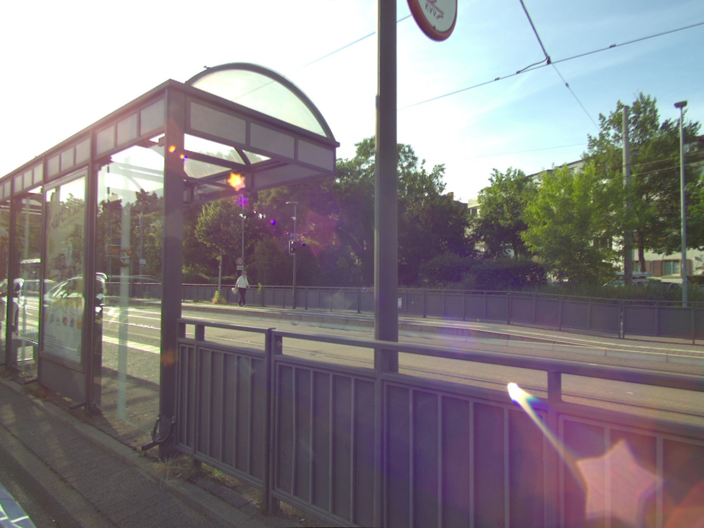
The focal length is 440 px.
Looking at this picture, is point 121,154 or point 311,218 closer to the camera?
point 121,154

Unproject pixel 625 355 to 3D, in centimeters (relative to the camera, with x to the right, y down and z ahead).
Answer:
(542, 176, 899)

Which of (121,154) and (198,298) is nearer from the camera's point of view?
(121,154)

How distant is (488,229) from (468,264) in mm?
5352

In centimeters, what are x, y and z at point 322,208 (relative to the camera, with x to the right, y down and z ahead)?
(-199, -355, 2893)

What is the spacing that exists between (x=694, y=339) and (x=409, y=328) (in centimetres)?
657

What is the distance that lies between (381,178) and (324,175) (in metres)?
2.74

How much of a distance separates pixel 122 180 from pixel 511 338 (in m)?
9.23

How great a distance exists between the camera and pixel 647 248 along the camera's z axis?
124 feet

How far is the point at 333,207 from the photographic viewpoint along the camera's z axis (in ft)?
103

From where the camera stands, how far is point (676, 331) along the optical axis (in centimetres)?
1086

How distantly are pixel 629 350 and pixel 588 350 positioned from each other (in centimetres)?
72

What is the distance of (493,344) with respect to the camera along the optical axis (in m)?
10.6

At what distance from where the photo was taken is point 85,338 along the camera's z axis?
8605 mm

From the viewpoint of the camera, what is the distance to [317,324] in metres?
14.2

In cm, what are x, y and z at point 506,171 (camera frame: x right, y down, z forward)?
(1145, -668, 3330)

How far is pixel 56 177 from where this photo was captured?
427 centimetres

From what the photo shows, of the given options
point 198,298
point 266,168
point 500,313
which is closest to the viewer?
point 266,168

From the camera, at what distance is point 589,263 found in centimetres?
2219

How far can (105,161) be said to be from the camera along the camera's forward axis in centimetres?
394

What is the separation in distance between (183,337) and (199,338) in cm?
59

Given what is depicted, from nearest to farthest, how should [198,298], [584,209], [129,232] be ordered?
[129,232]
[584,209]
[198,298]

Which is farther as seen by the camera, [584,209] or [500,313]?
[584,209]
